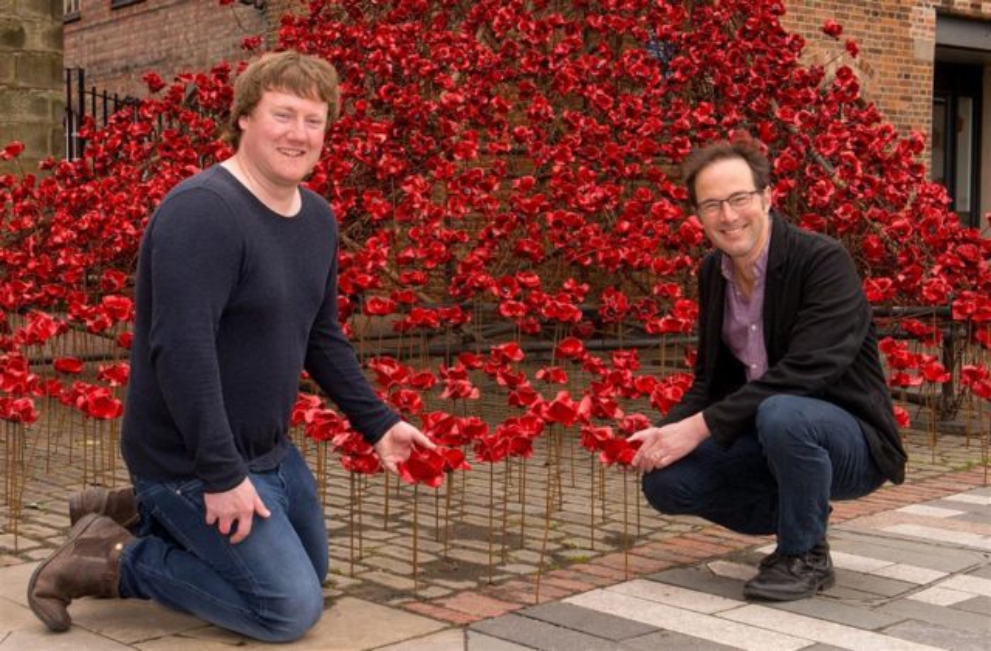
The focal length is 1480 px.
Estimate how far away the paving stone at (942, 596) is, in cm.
459.4
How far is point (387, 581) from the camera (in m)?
4.816
